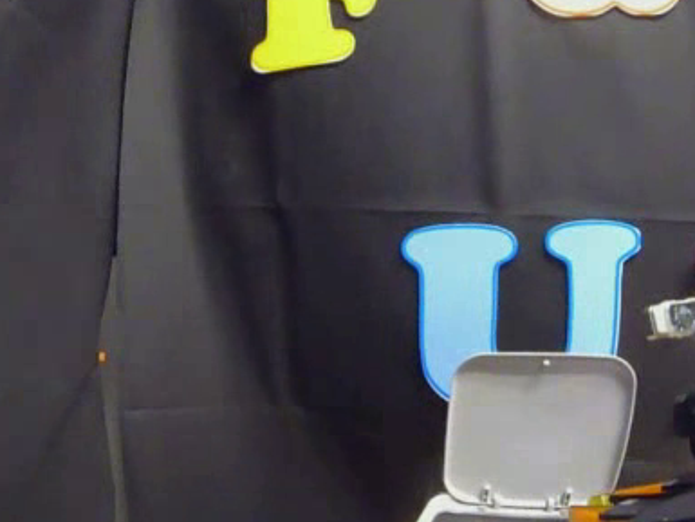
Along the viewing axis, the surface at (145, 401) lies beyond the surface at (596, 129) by 16.0 cm.
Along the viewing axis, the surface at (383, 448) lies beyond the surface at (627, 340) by 15.7 cm.
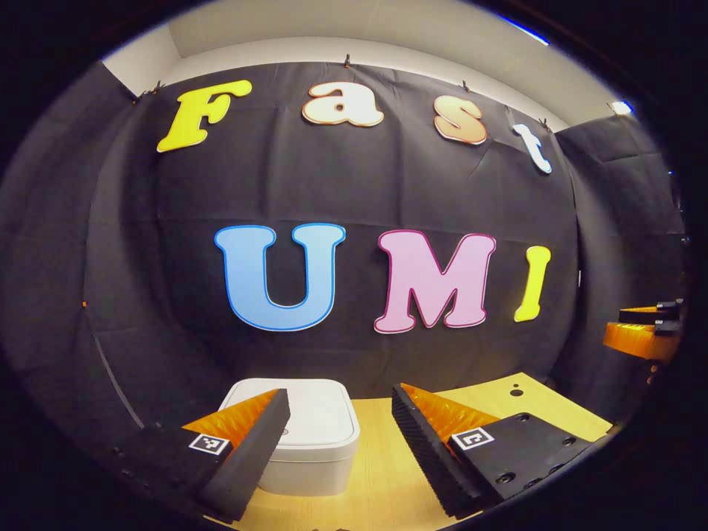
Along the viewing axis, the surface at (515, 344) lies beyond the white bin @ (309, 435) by 45.9 cm.
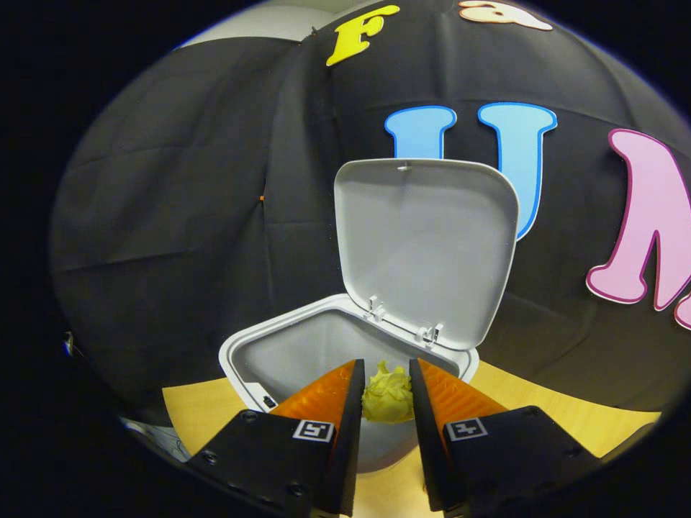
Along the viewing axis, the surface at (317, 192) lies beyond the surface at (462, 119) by 43.0 cm.
